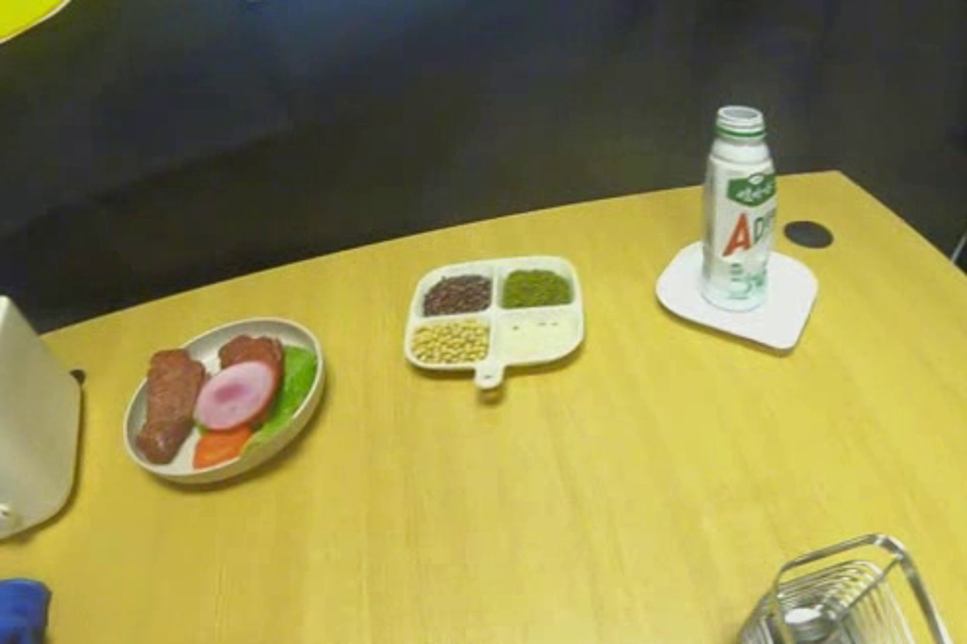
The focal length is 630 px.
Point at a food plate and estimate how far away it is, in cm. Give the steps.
Position in the image: (529, 335)
Edge pixels: (404, 333), (581, 316)
Size in the image = sqrt((581 - 404)^2 + (333 - 316)^2) = 178 px
Actual size ≈ 16.2 cm
Depth = focal length * actual size / size in the image = 630 * 16.2 / 178 = 57.3 cm
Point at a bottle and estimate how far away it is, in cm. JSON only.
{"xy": [738, 198], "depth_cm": 43.6}
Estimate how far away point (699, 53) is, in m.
0.534
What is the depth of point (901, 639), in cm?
27.3
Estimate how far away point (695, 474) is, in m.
0.411
